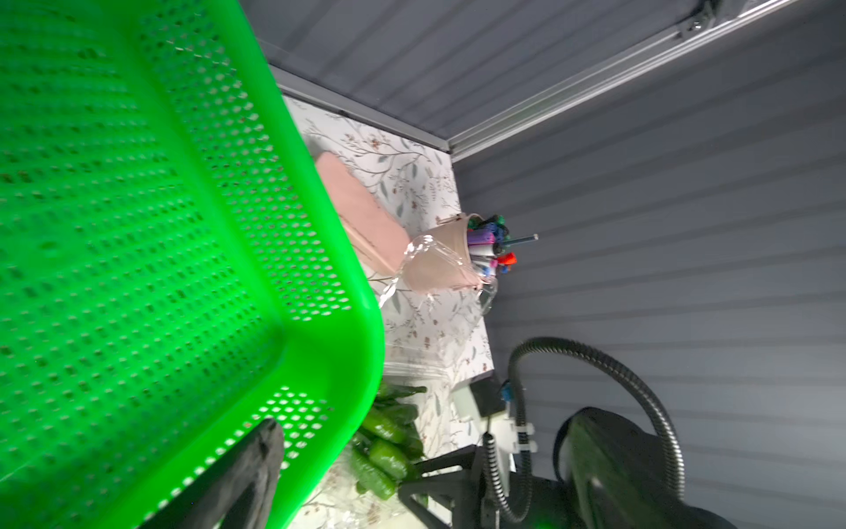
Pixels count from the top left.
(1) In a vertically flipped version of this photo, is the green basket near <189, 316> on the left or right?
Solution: left
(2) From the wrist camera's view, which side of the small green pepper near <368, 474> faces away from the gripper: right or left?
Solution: left
